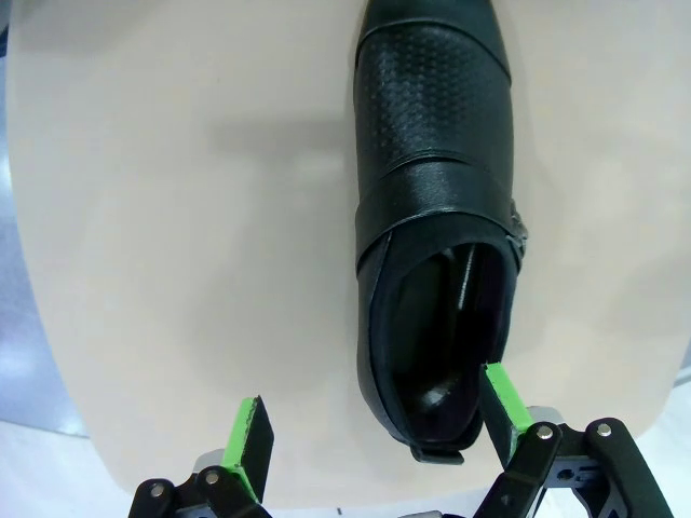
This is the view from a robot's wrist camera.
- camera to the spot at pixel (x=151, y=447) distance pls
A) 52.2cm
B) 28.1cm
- B)
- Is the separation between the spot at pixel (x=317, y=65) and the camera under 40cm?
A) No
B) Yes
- B)
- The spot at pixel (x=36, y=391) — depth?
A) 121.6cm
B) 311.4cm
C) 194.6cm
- A)
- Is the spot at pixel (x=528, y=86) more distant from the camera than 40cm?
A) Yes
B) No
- B)
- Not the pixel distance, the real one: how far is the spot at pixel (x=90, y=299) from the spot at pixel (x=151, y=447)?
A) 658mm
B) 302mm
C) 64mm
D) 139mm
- D)
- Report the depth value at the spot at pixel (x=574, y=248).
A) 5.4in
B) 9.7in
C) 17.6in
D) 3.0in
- B)
